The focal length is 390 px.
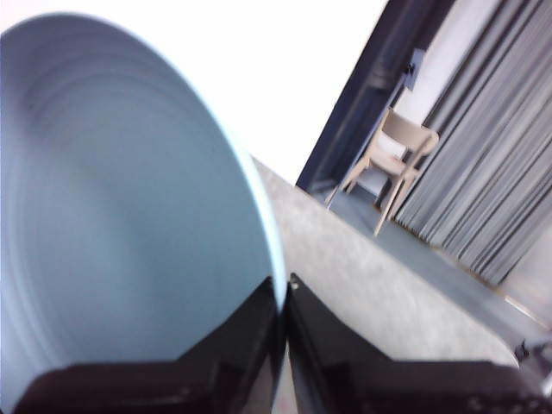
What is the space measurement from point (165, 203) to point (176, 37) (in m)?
0.655

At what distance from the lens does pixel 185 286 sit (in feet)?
0.559

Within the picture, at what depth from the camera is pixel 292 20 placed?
102.3cm

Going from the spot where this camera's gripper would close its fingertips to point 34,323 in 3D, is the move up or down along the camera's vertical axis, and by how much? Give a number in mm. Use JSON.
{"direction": "down", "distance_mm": 31}

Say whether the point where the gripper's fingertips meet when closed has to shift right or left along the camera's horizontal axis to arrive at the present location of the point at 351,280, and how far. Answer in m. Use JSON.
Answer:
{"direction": "right", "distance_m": 0.114}

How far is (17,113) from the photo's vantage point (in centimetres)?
18.0

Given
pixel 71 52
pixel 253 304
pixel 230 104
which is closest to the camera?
pixel 253 304

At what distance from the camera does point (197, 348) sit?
8.4cm

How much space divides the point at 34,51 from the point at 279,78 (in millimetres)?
972

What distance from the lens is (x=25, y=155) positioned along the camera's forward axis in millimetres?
187

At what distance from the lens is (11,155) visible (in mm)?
187

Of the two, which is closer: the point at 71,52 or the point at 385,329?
the point at 71,52

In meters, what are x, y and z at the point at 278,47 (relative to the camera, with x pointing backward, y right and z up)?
(-1.013, -0.012, 0.412)

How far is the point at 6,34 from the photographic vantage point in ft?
0.523

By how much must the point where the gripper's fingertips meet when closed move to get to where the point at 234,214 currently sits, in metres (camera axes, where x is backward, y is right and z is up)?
(-0.018, -0.019, 0.024)

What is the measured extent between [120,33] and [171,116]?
0.123ft

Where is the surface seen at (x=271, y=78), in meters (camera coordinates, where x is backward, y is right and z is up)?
(-1.052, -0.030, 0.348)

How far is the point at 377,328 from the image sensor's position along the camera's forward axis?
0.571 m

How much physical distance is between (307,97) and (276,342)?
4.088ft

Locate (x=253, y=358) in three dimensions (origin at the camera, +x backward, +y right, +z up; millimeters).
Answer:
(-81, -6, -31)

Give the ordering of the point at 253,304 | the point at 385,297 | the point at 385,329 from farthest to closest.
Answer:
the point at 385,297
the point at 385,329
the point at 253,304

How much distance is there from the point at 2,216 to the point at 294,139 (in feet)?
4.023

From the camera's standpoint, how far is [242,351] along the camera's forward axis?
0.270 ft

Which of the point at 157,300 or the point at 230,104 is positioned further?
the point at 230,104

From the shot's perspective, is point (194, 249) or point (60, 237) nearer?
point (194, 249)

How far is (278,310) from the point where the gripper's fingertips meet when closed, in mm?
19

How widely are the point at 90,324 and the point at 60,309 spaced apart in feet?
0.060
